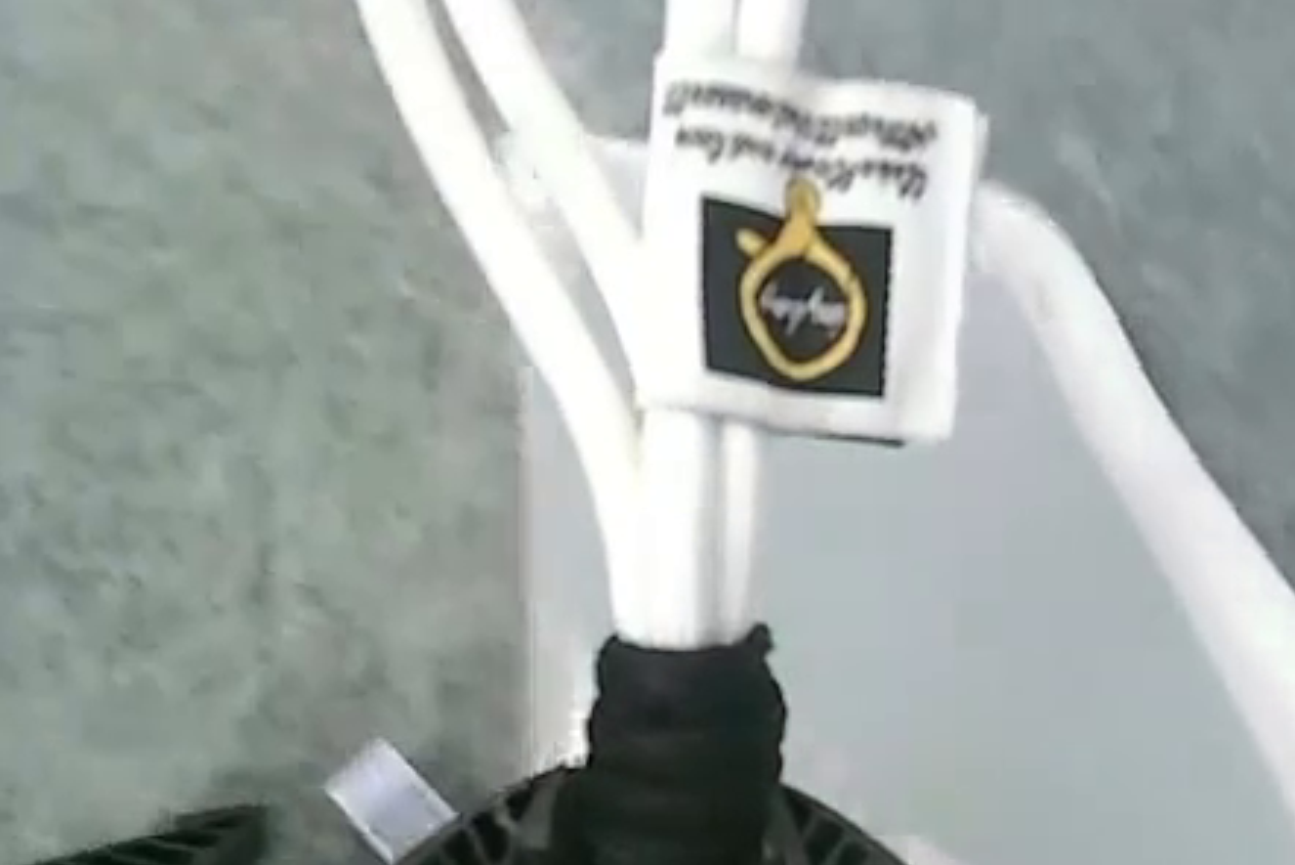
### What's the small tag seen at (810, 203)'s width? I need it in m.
About 0.028m

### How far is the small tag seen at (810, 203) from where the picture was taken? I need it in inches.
About 4.4in

